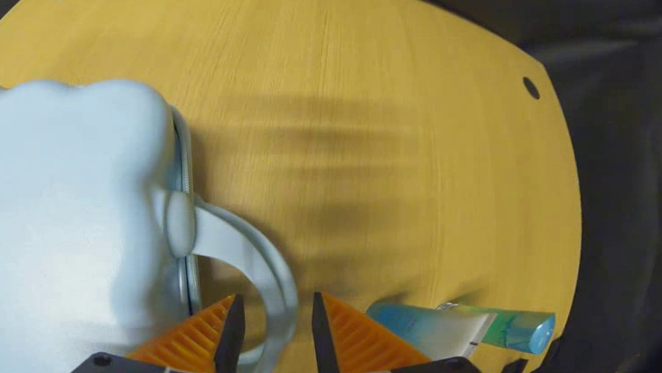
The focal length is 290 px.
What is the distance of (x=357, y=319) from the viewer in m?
0.119

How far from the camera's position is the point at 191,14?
9.57 inches

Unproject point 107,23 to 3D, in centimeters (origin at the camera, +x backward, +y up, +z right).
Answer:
(-20.5, 21.7, -24.8)

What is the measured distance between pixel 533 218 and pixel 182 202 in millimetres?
439

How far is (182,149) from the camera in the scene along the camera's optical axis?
15.0 centimetres

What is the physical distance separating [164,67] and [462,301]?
0.423 metres

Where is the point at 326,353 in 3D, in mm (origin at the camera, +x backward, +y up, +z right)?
(-95, -74, 1)

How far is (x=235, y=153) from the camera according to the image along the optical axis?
0.232m

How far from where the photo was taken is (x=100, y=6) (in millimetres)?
203

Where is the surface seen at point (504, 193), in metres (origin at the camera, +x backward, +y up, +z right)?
(-0.334, -0.012, 0.231)

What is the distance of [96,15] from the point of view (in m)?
0.200

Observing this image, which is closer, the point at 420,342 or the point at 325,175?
the point at 420,342

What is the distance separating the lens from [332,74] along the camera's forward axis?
282 millimetres

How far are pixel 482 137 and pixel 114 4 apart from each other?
1.678ft

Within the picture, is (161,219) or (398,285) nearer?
(161,219)

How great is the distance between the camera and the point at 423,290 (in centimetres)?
26.8

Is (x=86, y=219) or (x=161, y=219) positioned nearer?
(x=86, y=219)

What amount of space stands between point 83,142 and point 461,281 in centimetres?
35.3

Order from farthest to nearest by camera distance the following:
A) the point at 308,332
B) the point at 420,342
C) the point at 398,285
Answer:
1. the point at 398,285
2. the point at 308,332
3. the point at 420,342

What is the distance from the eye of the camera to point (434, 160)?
30.2 cm

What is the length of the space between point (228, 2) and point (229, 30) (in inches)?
2.33

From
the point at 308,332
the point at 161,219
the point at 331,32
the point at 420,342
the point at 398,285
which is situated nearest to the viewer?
the point at 161,219

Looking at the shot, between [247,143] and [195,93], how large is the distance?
0.245ft
